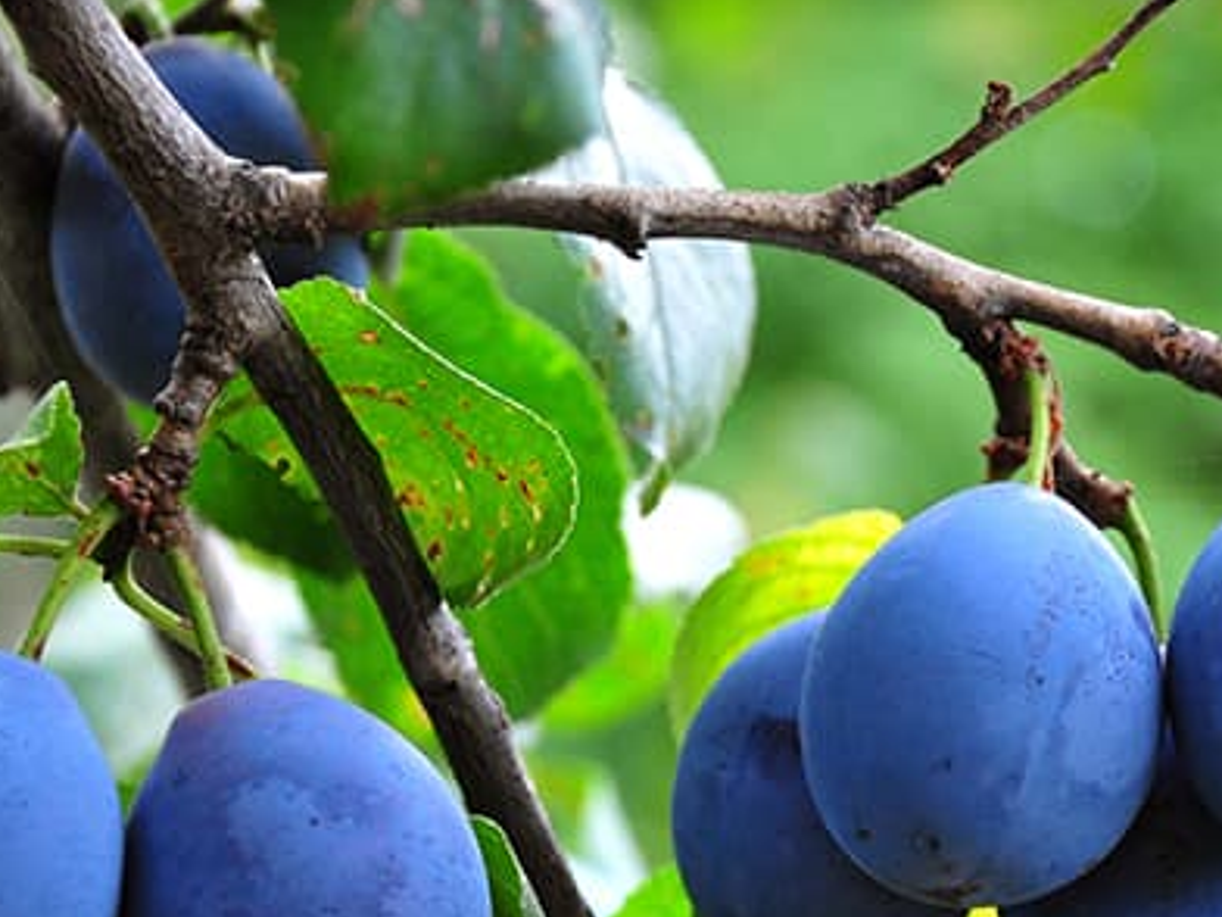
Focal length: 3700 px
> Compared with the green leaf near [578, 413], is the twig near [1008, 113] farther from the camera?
No
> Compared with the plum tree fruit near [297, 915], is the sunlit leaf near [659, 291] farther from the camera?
Yes
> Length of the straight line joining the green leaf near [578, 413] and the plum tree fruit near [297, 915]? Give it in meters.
0.152 meters
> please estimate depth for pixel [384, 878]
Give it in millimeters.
334 millimeters
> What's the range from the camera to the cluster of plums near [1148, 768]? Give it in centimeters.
35.3 centimeters
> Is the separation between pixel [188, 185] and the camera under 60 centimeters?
Yes
